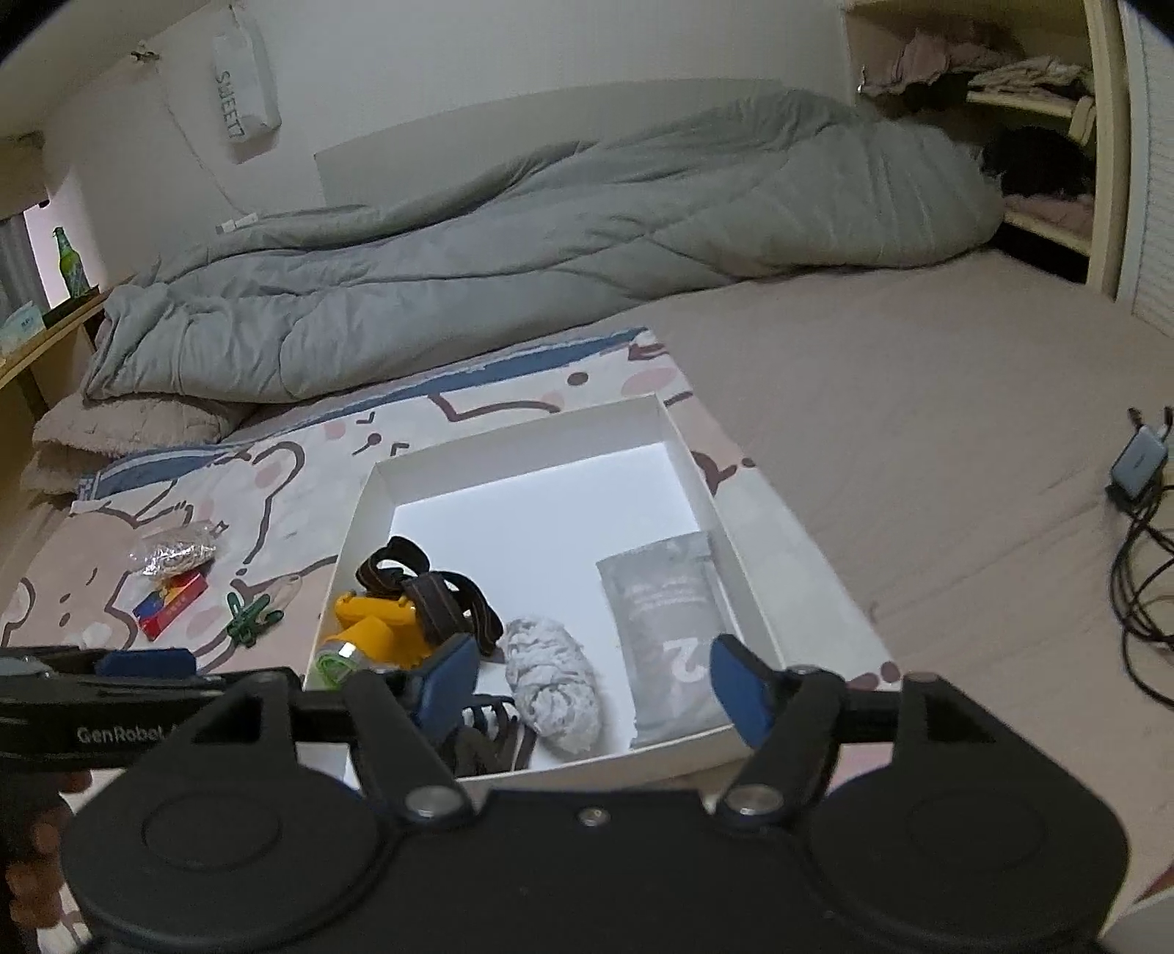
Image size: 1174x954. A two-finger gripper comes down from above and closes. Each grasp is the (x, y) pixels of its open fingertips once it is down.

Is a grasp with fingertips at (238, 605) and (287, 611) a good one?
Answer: Yes

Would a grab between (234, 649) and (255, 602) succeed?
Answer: Yes

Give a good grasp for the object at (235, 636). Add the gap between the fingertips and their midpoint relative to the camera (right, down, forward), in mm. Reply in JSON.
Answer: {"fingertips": [[227, 649], [286, 600]], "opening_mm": 71, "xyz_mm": [-289, 97, 387]}

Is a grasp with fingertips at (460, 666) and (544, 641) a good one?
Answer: No

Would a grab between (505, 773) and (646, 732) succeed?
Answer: No

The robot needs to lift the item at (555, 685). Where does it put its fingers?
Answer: [[489, 715], [624, 670]]

